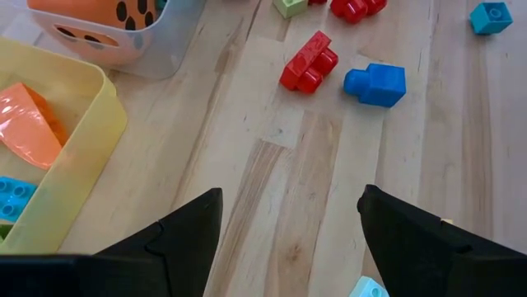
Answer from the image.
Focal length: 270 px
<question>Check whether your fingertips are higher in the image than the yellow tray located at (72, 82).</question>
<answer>No.</answer>
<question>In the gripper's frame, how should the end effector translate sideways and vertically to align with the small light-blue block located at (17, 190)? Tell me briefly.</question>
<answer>The gripper should go 8.8 inches left and 2.1 inches down.</answer>
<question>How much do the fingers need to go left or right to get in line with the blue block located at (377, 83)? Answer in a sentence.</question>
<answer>To be in line with the blue block located at (377, 83), the fingertips should slide 4.1 inches right.</answer>
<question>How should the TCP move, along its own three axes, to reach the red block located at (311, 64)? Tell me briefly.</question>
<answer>Shift 1.5 inches right, 1.8 inches up and 7.9 inches forward.</answer>
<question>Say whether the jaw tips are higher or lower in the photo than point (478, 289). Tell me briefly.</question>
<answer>The jaw tips are higher in the photo.</answer>
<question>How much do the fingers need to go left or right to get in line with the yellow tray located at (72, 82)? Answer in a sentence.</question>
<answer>To be in line with the yellow tray, the fingertips should slide 8.0 inches left.</answer>
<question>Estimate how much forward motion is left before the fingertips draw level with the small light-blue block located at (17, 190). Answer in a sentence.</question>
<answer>Measured along the approach axis, the fingertips are short of the small light-blue block located at (17, 190) by 4.1 inches.</answer>
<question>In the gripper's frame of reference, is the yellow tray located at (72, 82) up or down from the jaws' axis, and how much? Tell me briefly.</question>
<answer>It's 1.1 inches up in the gripper's frame.</answer>
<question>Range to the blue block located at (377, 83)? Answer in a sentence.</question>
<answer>The blue block located at (377, 83) lies at roughly 10.7 inches from the camera.</answer>
